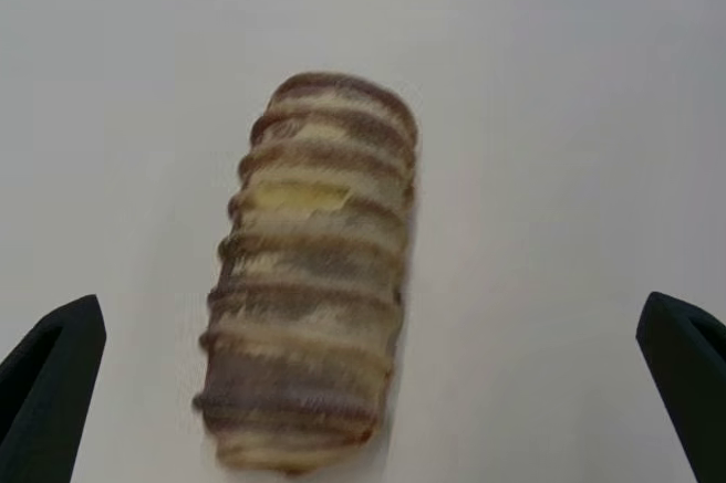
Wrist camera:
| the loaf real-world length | 144 mm. |
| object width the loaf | 66 mm. |
